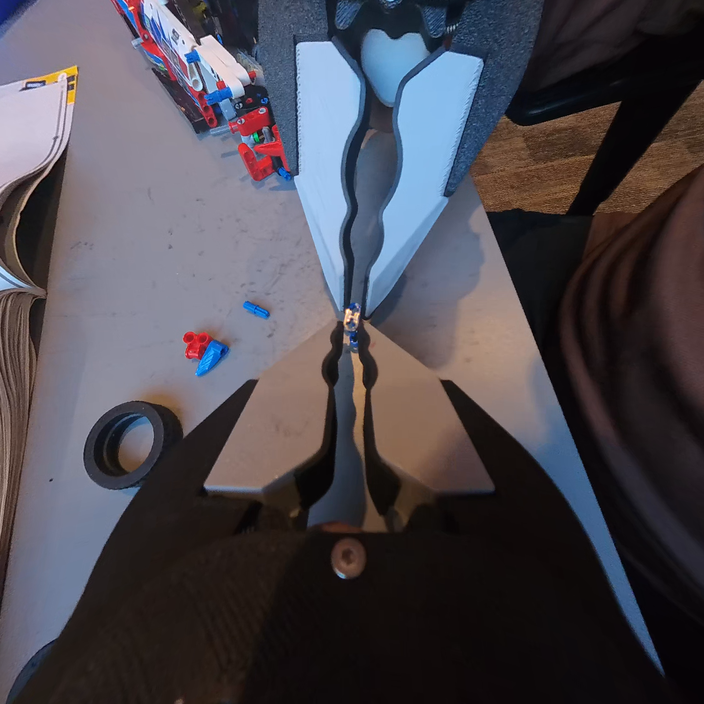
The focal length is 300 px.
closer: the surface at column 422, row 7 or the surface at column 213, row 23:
the surface at column 422, row 7
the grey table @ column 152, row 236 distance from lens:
0.209 meters
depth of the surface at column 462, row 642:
0.041 meters
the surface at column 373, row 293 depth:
0.141 meters
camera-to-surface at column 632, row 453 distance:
0.169 meters
